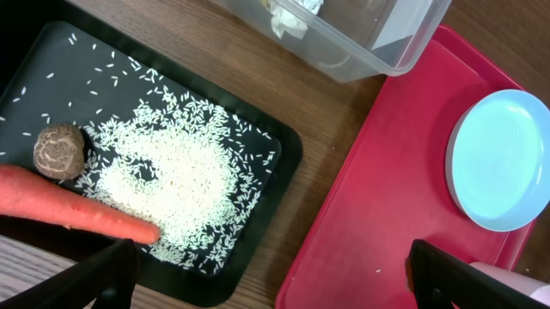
**Question:** Suppose a half-photo thumbnail must include the carrot. Which half, left or right, should it show?
[1] left
[2] right
**Answer:** 1

**Question:** To centre the carrot in view, should the wrist camera pan left or right?
[1] right
[2] left
**Answer:** 2

